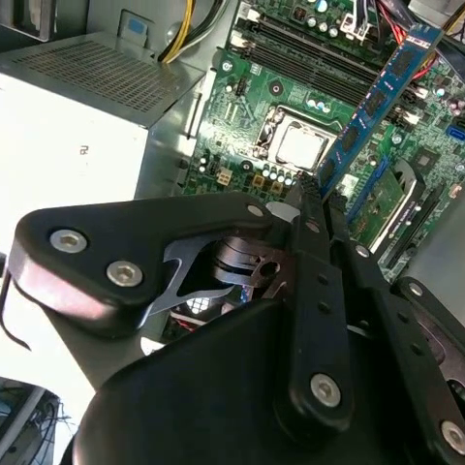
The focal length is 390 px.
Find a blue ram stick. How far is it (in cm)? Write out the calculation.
Pixel: (421, 39)
Edges: (321, 188), (430, 27)
Size in the image = √((430 − 321)² + (188 − 27)²) = 194 px
True size ≈ 7.4 cm
Depth = focal length × true size / size in the image = 390 × 7.4 / 194 = 14.9 cm
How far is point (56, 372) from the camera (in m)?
0.07
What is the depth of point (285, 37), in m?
0.29
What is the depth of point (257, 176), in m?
0.35
